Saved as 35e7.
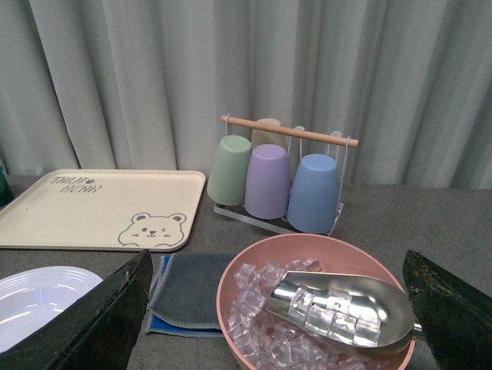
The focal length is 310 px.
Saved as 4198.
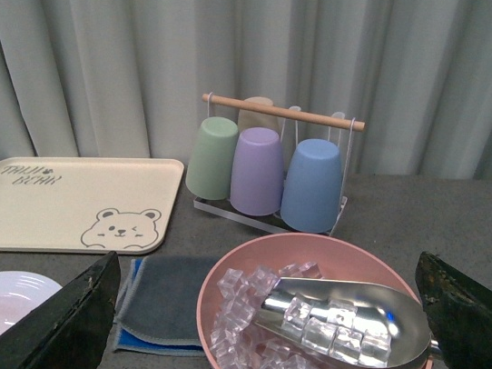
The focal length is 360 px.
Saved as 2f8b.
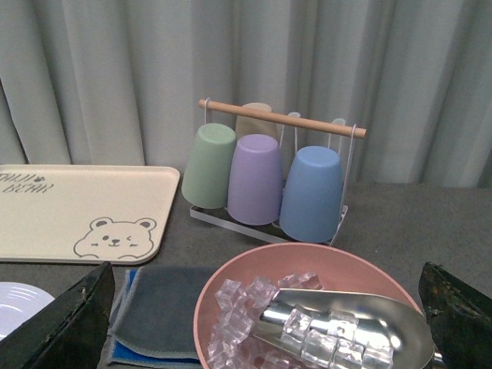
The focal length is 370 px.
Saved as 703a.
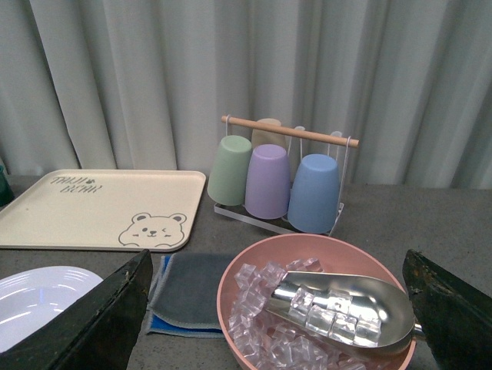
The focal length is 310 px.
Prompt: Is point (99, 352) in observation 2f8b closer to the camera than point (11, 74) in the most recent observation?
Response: Yes

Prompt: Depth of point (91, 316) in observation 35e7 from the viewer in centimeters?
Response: 6.9

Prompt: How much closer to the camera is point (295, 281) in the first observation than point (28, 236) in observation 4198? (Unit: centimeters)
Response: 18.6

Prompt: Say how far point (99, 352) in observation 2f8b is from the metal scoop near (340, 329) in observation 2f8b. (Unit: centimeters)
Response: 27.6

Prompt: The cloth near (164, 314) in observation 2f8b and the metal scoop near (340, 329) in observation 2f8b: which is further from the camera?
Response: cloth

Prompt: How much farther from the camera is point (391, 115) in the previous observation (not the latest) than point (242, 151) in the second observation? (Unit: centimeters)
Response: 22.2

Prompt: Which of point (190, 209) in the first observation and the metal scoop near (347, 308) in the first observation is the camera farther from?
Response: point (190, 209) in the first observation

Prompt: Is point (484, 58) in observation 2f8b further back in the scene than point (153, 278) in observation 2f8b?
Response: Yes

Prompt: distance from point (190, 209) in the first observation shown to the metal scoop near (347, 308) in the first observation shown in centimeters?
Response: 38.5

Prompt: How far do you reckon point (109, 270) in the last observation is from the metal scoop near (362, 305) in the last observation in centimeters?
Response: 37.8

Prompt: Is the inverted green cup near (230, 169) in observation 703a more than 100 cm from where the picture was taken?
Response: No

